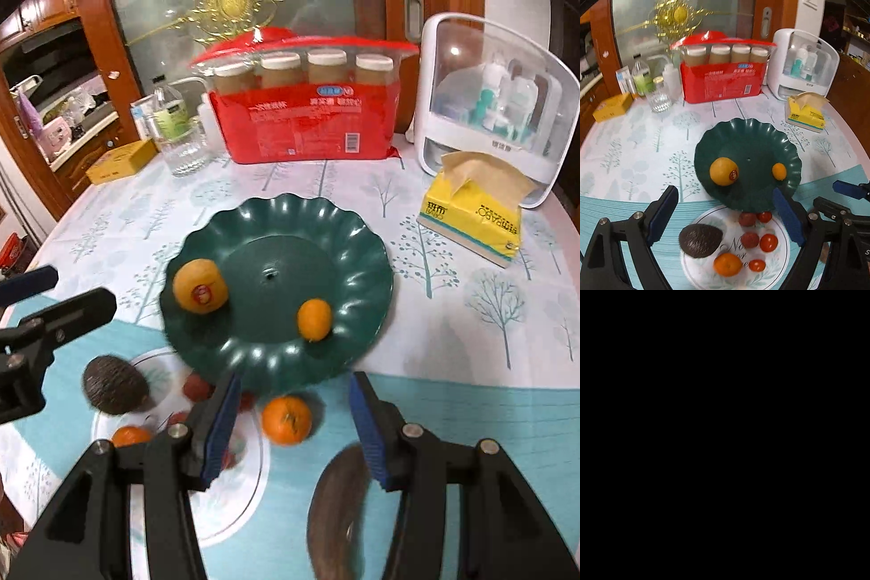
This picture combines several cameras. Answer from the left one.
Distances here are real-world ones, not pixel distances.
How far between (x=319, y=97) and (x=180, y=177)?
297mm

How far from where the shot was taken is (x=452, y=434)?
7.21 inches

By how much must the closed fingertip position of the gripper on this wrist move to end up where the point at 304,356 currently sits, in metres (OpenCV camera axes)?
(0.009, 0.014, 0.107)

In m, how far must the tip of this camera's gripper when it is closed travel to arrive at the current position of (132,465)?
0.085

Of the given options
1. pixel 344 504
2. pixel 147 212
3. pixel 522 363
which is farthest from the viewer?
pixel 147 212

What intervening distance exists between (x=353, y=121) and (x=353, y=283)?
0.269m

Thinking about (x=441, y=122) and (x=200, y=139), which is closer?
(x=441, y=122)

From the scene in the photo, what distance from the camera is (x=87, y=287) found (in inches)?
13.30

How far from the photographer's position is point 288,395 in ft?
0.739

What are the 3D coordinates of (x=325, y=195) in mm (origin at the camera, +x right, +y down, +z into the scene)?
(50, -135, 372)

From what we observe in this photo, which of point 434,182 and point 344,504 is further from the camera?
point 434,182

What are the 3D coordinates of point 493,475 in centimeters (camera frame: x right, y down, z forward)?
(5.5, 4.8, 4.4)

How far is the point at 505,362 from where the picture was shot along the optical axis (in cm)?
20.8

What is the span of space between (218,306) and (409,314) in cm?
19.2

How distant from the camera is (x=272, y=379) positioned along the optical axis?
216 millimetres

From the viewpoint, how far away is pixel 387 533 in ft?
0.474

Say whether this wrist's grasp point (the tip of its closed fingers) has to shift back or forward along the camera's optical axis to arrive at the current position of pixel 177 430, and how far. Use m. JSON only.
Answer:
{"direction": "back", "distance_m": 0.054}

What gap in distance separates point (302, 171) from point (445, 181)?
0.737 ft

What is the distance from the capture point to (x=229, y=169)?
0.451m

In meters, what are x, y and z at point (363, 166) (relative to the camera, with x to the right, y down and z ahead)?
(0.122, -0.209, 0.410)

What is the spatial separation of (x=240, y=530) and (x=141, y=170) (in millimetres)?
684

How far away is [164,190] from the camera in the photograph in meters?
0.447

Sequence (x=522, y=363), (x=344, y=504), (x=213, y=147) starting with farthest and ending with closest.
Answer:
(x=213, y=147), (x=522, y=363), (x=344, y=504)

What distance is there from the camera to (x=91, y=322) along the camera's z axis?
0.336 ft

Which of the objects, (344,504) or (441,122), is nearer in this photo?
(344,504)

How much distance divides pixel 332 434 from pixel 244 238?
0.241 metres

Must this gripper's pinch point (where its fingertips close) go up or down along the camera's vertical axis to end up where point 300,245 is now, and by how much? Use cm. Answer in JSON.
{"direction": "up", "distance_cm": 9.6}
